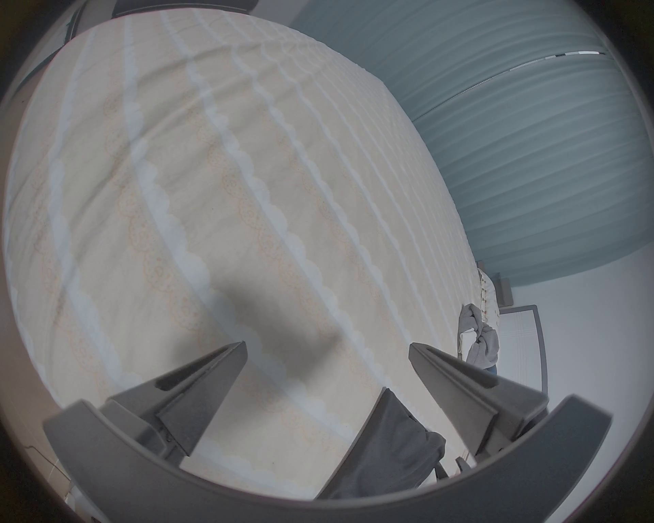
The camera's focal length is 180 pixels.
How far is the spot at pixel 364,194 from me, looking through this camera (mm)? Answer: Somewhere near 241 millimeters.
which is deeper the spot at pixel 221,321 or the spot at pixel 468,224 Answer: The spot at pixel 468,224 lies farther out.
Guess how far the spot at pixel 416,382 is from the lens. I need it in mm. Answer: The spot at pixel 416,382 sits about 235 millimeters away.
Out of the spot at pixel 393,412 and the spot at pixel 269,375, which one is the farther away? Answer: Probably the spot at pixel 393,412.
